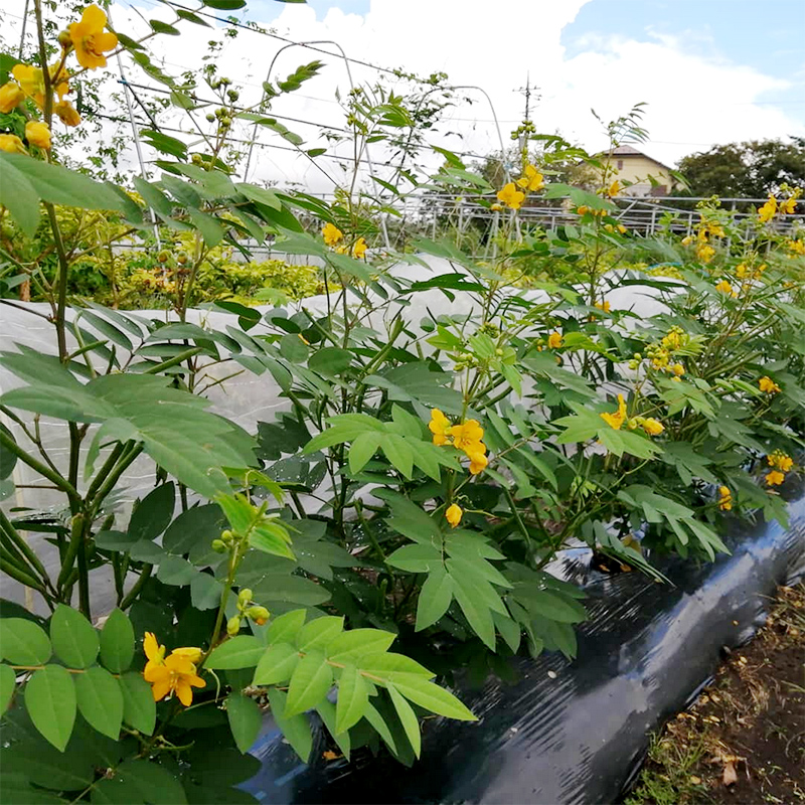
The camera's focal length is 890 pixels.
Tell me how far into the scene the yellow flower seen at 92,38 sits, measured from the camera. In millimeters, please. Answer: The yellow flower seen at 92,38 sits about 494 mm away.
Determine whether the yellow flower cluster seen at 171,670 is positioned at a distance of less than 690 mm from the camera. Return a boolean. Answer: true
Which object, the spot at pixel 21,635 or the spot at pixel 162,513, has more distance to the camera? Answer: The spot at pixel 162,513 is the more distant one.
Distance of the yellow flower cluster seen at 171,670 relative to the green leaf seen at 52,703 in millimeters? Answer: 65 mm or so.
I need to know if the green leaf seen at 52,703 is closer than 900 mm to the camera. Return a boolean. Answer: true
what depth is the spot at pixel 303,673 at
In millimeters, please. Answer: 468 mm, roughly.
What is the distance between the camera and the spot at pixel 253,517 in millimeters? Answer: That's 464 mm.
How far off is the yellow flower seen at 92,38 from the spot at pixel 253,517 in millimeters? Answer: The distance is about 279 mm.
